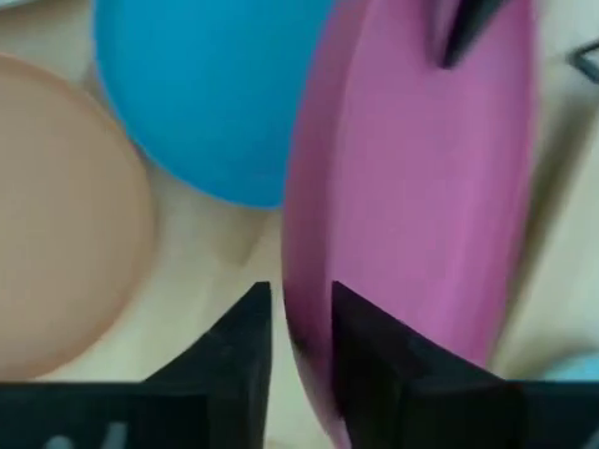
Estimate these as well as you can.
Looking through the camera, the spot at pixel [464, 112] is about 18.0 cm away.
distance from the spot at pixel [597, 59] to the spot at pixel [391, 262] is roughly 32.9 cm
Of the pair the spot at pixel [155, 280] and the spot at pixel [597, 59], the one farther out is the spot at pixel [597, 59].
Comparing the spot at pixel [246, 364] with the spot at pixel [116, 223], the nearer to the camera is the spot at pixel [246, 364].
Taking depth into account, the spot at pixel [116, 223] and the spot at pixel [464, 112] are 20.1 cm apart.
The camera sees the spot at pixel [68, 364] at a depth of 23.5 cm.
The Euclidean distance from the spot at pixel [246, 364] to the spot at pixel [155, 280] measures 20.8 cm.
